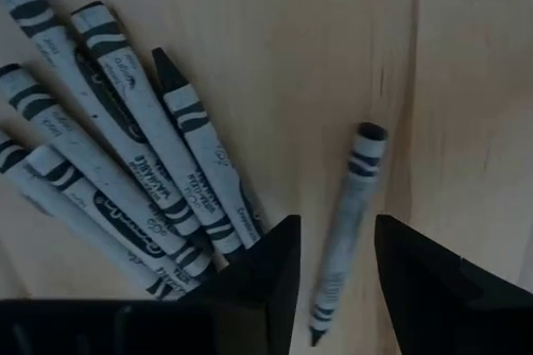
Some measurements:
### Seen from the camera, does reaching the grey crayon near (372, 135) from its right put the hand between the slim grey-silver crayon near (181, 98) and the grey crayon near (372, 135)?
no

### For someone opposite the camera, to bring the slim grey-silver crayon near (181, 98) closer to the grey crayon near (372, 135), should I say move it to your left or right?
left

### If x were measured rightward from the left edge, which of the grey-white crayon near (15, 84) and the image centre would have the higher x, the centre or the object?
the centre

